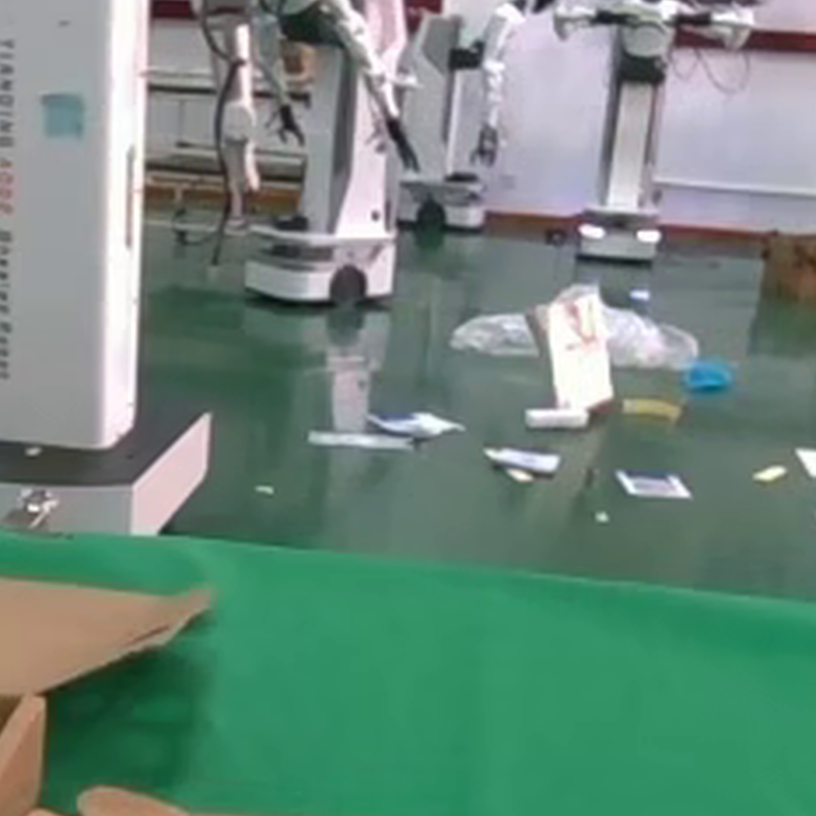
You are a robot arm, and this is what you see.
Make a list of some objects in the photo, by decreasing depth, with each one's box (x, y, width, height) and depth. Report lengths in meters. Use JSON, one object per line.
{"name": "clear plastic bag", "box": [448, 315, 91, 42], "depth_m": 5.210}
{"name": "clear plastic bag", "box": [606, 305, 94, 66], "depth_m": 4.793}

